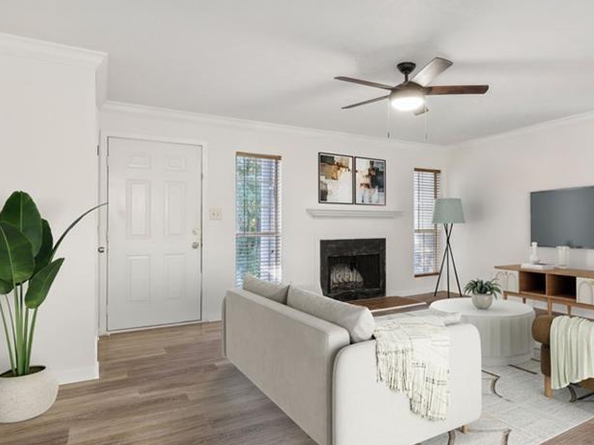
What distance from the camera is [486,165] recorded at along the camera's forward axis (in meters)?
6.25

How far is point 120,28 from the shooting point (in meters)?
3.24

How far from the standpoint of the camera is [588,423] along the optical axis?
89.0 inches

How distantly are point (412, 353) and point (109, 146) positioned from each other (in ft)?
13.8

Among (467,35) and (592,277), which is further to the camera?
(592,277)

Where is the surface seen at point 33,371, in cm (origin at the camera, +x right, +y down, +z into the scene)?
(-169, 99, 315)

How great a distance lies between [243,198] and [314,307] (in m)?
3.45

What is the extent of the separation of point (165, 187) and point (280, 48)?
98.4 inches

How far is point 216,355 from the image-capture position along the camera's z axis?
13.4ft

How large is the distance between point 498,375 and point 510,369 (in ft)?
0.63

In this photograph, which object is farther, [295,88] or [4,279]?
[295,88]

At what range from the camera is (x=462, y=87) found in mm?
3144

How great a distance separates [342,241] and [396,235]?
104cm

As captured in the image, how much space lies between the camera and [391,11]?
271 cm

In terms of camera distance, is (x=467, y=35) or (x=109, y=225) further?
(x=109, y=225)

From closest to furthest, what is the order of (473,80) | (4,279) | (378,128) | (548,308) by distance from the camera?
1. (4,279)
2. (473,80)
3. (548,308)
4. (378,128)

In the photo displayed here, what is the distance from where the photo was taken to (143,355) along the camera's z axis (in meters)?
4.18

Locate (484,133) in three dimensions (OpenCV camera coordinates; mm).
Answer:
(2737, -1295, 5995)

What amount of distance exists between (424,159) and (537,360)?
4.13 metres

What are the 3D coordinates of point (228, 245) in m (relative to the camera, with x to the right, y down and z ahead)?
(-0.79, 0.30, 5.57)

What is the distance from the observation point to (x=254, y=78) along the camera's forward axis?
13.4 ft

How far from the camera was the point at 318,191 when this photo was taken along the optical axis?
241 inches

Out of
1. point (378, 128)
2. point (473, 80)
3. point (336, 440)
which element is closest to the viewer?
point (336, 440)
